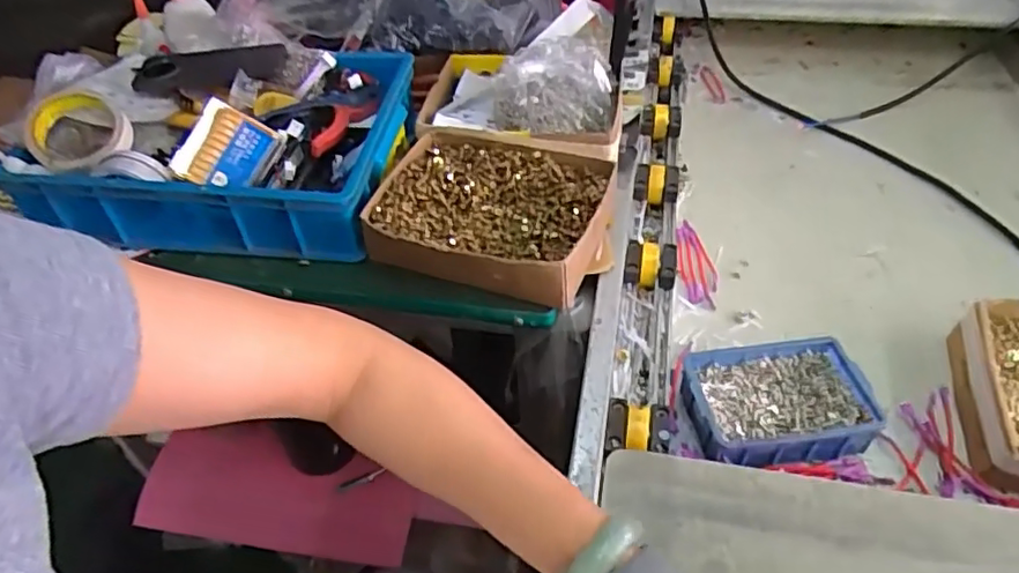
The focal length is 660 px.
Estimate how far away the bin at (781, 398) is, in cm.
57.8
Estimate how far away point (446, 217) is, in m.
0.63
